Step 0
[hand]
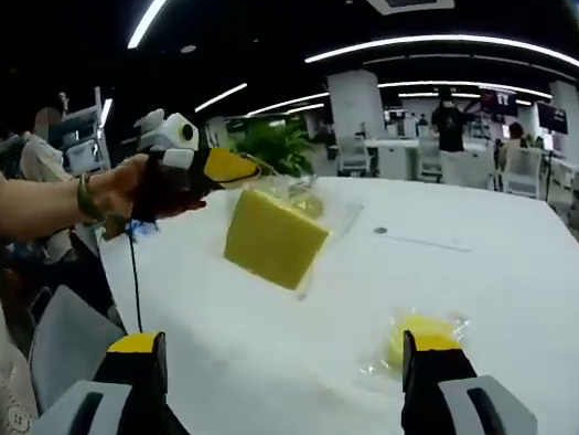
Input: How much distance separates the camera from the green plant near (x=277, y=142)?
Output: 31 inches
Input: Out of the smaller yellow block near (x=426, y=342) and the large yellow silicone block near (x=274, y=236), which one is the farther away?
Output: the large yellow silicone block
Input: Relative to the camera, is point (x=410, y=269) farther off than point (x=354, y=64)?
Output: no
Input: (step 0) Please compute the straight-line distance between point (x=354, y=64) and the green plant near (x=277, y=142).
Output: 203 inches
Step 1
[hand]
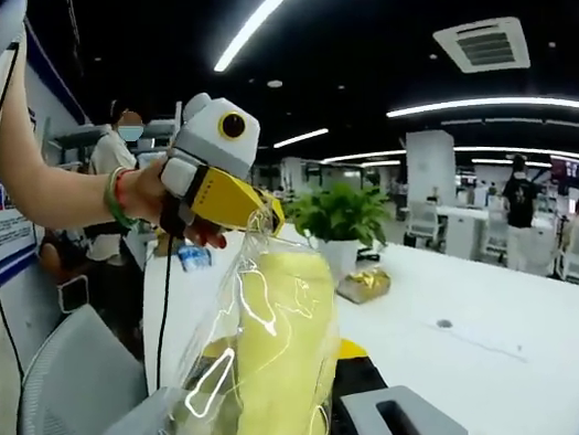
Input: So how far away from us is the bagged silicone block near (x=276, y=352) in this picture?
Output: 3 inches
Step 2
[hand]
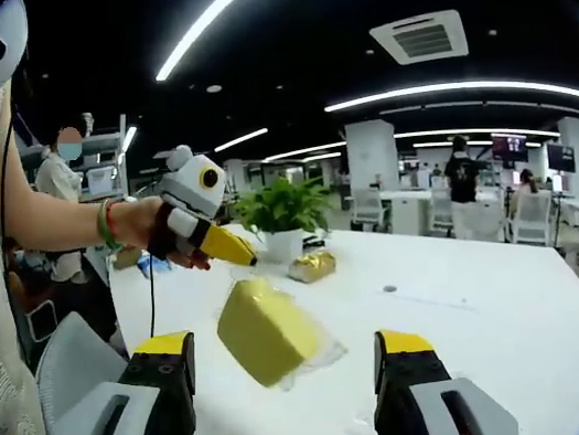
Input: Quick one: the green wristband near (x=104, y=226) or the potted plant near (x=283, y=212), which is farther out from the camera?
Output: the potted plant
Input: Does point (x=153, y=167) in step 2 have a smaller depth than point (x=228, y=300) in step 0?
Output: no
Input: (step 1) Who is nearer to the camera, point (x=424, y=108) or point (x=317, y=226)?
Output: point (x=317, y=226)
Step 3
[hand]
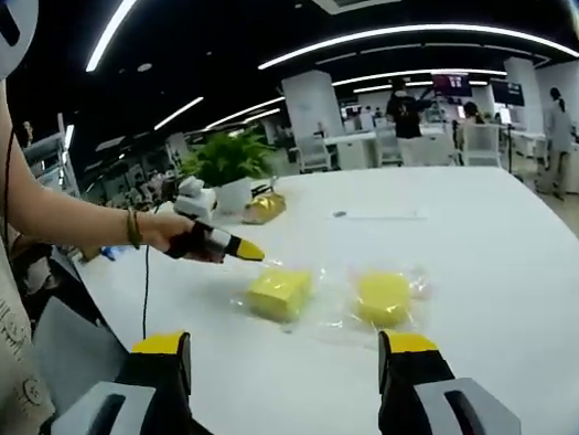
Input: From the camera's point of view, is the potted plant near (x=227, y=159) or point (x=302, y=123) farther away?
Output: point (x=302, y=123)
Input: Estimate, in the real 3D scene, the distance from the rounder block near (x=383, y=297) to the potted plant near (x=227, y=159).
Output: 29 inches
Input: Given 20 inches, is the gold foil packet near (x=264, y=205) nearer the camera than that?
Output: no
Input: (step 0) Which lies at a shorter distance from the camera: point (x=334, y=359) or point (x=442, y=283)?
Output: point (x=334, y=359)
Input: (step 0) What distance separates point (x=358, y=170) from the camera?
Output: 132 inches
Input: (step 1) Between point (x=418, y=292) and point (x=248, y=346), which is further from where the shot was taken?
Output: point (x=418, y=292)
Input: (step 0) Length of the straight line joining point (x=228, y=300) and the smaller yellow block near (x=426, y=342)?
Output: 16 inches
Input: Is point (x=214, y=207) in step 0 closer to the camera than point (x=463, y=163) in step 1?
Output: yes
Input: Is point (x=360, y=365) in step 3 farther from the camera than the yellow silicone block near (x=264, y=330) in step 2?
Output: yes
